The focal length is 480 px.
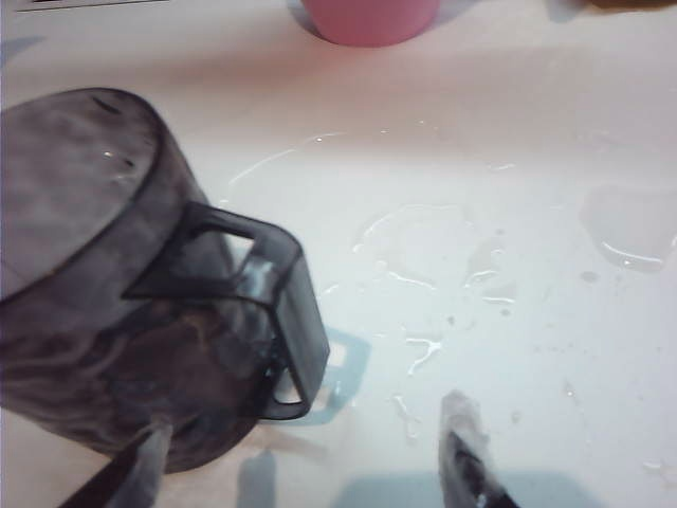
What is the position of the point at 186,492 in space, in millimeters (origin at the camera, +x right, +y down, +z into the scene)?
(-52, 79, 159)

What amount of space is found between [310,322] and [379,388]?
5.4 centimetres

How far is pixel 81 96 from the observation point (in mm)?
130

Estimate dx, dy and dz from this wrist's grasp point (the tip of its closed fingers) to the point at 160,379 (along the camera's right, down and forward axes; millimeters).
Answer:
(-37, -6, 25)

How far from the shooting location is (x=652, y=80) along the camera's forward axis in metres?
0.239

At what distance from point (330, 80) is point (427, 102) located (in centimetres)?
6.7

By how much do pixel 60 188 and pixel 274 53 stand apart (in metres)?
0.229

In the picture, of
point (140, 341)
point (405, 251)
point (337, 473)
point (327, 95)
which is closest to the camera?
point (140, 341)

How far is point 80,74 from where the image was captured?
0.374m

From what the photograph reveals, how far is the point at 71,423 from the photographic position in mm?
116

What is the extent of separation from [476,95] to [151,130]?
0.629 ft

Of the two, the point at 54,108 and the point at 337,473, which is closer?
the point at 54,108

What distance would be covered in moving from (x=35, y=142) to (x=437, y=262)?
143mm

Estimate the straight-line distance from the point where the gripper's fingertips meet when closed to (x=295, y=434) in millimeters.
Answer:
72

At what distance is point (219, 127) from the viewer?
290 mm

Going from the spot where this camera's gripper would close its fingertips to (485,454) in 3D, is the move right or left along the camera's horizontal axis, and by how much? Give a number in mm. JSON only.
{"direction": "right", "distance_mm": 52}

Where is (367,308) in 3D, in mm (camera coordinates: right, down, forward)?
(9, 22, 189)

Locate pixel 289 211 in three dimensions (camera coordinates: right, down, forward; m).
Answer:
(-0.027, -0.020, 0.233)

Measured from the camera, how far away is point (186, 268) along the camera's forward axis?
10.9cm

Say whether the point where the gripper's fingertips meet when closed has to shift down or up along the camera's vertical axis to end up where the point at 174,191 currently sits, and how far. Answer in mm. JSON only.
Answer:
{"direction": "up", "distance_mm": 51}

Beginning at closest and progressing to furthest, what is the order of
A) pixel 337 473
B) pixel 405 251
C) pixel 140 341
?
1. pixel 140 341
2. pixel 337 473
3. pixel 405 251

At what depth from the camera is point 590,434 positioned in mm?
146

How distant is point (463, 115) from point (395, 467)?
0.581 feet

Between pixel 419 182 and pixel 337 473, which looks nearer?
pixel 337 473

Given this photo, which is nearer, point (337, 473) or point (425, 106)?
point (337, 473)

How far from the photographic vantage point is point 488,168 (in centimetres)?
22.4

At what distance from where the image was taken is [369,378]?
171 millimetres
